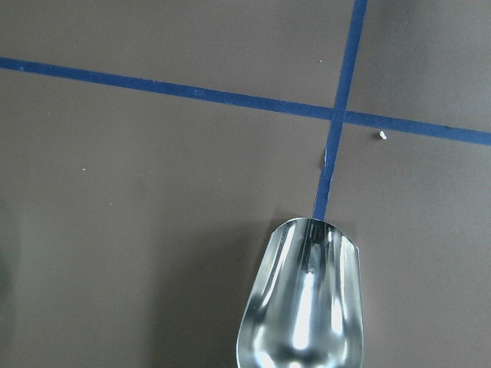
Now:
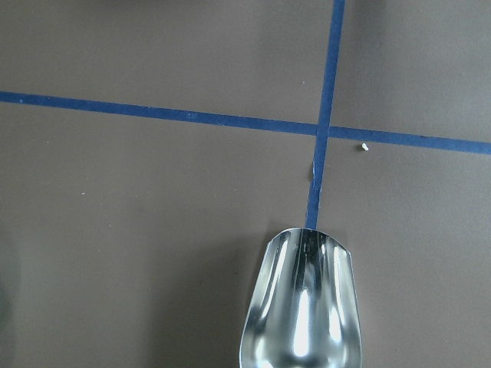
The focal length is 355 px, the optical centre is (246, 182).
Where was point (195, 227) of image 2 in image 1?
[197, 210]
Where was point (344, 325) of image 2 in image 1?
[347, 321]
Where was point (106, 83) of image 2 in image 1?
[109, 53]
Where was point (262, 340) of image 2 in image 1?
[261, 329]
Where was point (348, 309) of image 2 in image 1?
[352, 305]
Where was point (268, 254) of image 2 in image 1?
[271, 244]
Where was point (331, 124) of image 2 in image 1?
[347, 109]
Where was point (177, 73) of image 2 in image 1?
[185, 46]
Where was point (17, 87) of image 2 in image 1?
[17, 53]
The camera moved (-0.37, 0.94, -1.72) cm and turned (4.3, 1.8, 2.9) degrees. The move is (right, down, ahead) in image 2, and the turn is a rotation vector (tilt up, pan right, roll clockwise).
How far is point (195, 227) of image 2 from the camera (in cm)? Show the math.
Same point in image 1: (197, 210)
Lens distortion: small
Corrected for the turn = (197, 210) rotated by (-4.3, -1.8, -2.9) degrees = (187, 240)
Disparity in y = 240 - 227 = 13 px
Pixels from centre = 240 - 182 = 58 px
Depth = (focal length * move down - pixels from centre * move ahead) / disparity = (355 * 0.94 - 58 * (-1.72)) / 13 = (333.7 - (-99.76)) / 13 = 433.46 / 13 = 33.3 cm
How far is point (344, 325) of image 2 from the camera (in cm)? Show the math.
Same point in image 1: (347, 321)
Lens distortion: small
Corrected for the turn = (347, 321) rotated by (-4.3, -1.8, -2.9) degrees = (346, 346)
Disparity in y = 346 - 325 = 21 px
Pixels from centre = 346 - 182 = 164 px
Depth = (focal length * move down - pixels from centre * move ahead) / disparity = (355 * 0.94 - 164 * (-1.72)) / 21 = (333.7 - (-282.08)) / 21 = 615.78 / 21 = 29.3 cm
